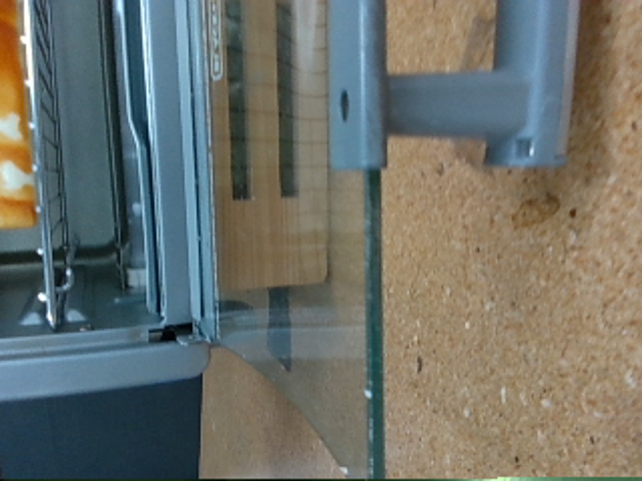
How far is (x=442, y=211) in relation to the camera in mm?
213

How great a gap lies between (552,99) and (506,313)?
7.4cm

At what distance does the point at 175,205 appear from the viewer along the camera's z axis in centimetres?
28.0

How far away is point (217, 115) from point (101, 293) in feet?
0.510

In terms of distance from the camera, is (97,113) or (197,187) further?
(97,113)

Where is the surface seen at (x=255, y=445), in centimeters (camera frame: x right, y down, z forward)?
(-6.3, 17.3, 51.6)

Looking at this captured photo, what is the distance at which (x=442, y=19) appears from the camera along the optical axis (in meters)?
0.205

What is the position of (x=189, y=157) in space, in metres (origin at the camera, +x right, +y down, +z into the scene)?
(-0.063, -0.037, 0.273)

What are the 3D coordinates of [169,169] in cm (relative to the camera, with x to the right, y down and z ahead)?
(-7.3, -3.2, 27.9)

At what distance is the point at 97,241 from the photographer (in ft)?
1.566

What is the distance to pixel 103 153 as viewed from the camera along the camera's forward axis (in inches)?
18.61

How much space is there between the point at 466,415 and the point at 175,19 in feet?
0.670

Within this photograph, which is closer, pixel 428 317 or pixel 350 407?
pixel 350 407

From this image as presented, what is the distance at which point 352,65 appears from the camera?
12.5 centimetres

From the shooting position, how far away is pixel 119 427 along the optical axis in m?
0.781

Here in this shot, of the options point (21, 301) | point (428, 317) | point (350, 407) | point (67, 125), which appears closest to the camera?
point (350, 407)

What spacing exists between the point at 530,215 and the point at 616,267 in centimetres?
3.2

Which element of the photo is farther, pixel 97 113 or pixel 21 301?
pixel 97 113

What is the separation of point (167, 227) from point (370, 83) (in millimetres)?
182

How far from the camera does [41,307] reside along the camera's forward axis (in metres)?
0.309

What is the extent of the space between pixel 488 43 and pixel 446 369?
11.0 centimetres

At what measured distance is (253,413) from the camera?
0.516 meters

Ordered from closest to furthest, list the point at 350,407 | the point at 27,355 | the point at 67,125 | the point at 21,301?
the point at 350,407 < the point at 27,355 < the point at 21,301 < the point at 67,125
